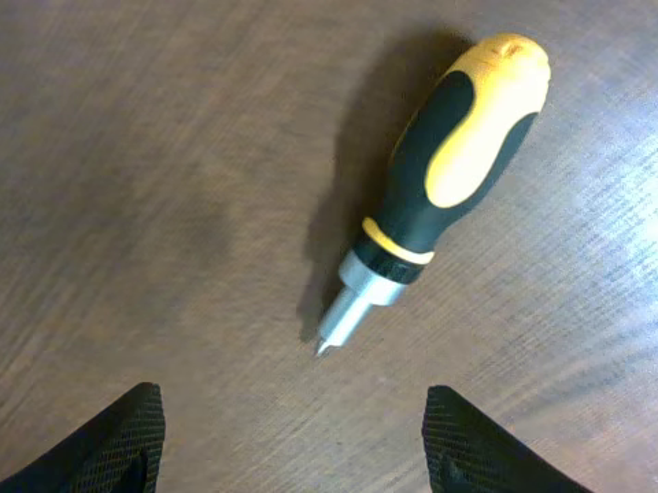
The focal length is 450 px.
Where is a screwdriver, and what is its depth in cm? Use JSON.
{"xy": [462, 137], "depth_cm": 12.5}
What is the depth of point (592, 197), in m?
0.148
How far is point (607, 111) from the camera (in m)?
0.140
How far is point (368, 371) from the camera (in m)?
0.179
